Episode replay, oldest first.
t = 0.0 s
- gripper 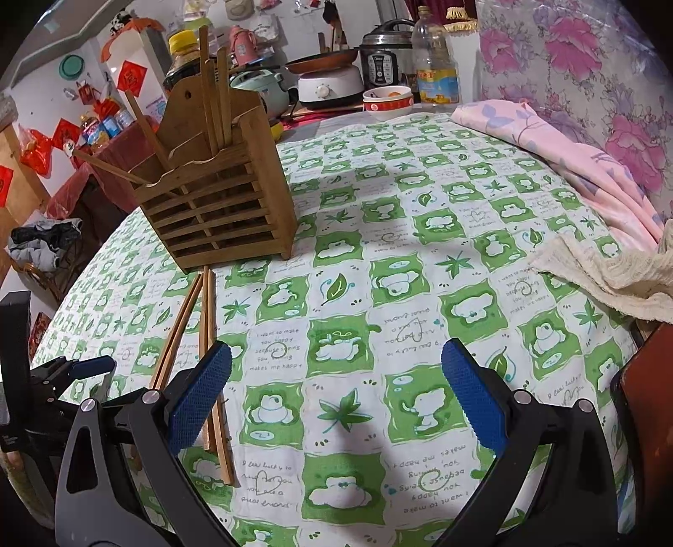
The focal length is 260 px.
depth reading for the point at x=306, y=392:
0.146 m
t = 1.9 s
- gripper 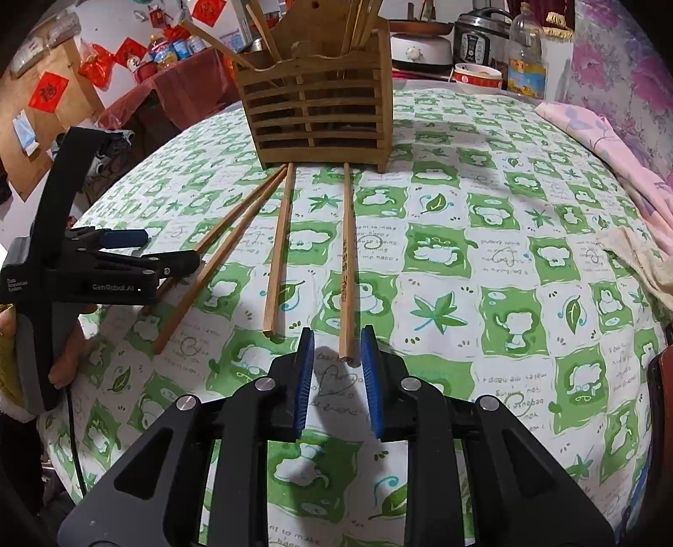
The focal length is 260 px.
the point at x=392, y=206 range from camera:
0.193 m
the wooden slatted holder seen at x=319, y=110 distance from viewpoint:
0.206 m
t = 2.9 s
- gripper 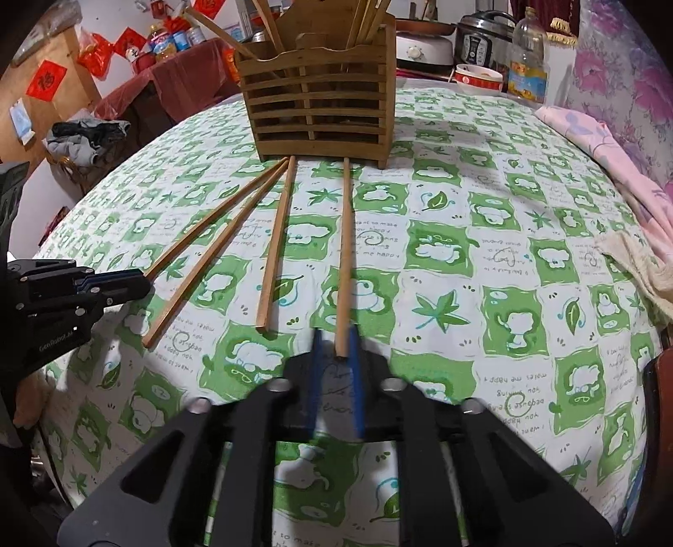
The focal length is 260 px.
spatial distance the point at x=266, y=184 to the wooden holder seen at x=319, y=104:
0.089 m
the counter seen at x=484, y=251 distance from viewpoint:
0.150 m
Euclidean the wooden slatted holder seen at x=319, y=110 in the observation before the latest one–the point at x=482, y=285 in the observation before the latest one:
0.199 m
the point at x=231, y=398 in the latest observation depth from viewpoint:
0.109 m
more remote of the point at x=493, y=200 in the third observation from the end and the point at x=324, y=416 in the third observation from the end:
The point at x=493, y=200 in the third observation from the end
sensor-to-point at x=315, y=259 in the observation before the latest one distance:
0.169 m
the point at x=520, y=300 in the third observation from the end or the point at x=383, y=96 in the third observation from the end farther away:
The point at x=383, y=96 in the third observation from the end
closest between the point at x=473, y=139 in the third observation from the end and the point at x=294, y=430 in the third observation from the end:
The point at x=294, y=430 in the third observation from the end
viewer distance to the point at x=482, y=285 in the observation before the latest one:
0.136 m
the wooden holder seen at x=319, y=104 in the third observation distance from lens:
0.200 m
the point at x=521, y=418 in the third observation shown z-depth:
0.085 m
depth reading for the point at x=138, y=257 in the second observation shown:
0.129 m
